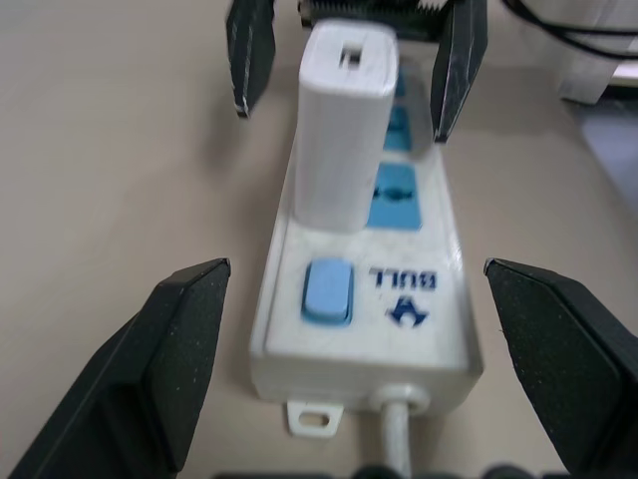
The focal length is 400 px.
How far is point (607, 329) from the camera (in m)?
0.07
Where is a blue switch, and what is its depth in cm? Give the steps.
Pixel: (329, 274)
Endpoints: (326, 325), (329, 258)
Size in pixels = √((329 - 326)² + (325 - 258)²) = 67 px
Actual size ≈ 1.8 cm
Distance = focal length · actual size / size in pixels = 400 · 1.8 / 67 = 10.7 cm
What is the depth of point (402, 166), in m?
0.14
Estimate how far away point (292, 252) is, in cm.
11.1
